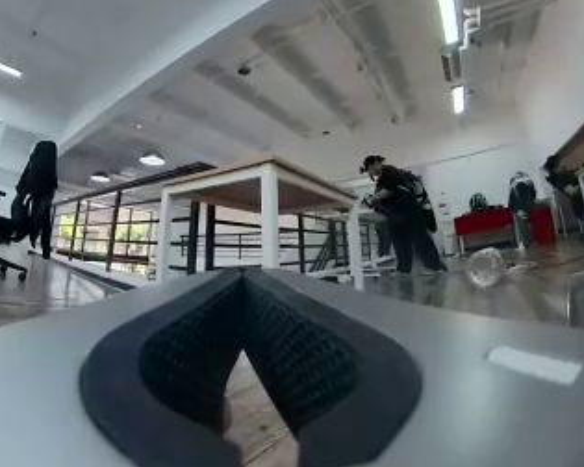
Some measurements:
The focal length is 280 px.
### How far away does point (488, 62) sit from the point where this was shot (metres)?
10.35 meters.

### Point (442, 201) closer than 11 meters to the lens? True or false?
False.

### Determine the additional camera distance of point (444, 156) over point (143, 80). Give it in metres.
9.59 meters.

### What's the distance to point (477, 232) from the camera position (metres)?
15.09 meters.

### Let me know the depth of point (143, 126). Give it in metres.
16.30 meters.

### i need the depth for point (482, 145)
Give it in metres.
15.53 meters.

